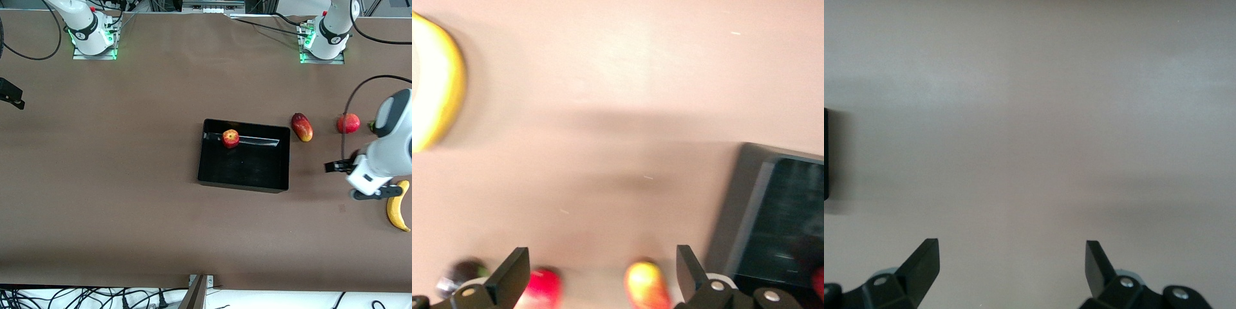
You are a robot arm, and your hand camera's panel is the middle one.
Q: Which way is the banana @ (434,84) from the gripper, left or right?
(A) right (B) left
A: B
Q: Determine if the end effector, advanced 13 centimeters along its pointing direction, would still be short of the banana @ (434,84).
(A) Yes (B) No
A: A
